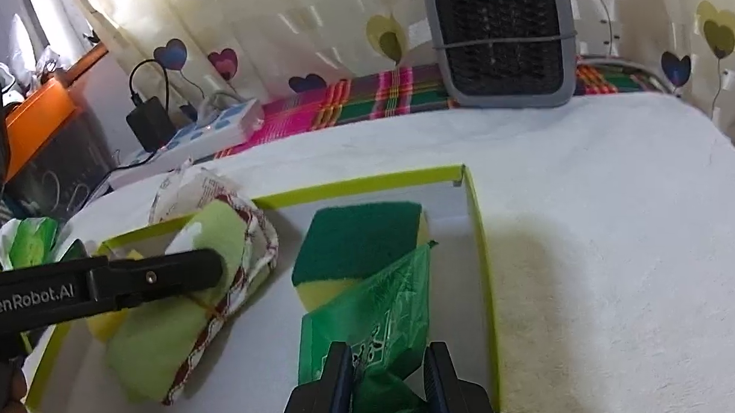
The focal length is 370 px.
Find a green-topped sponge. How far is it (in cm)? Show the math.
Pixel: (348, 244)
Endpoints: (293, 274), (413, 202)
Size in the image = sqrt((413 - 293)^2 + (274 - 202)^2) = 140 px
Actual size: about 6.4 cm
Distance from the camera = focal length * actual size / size in the image = 370 * 6.4 / 140 = 16.9 cm
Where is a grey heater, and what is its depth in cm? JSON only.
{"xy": [501, 18], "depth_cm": 22.7}
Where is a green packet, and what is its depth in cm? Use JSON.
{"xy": [381, 317], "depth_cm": 12.4}
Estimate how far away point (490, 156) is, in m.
0.23
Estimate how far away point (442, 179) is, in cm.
17.9
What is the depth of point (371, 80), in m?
0.41
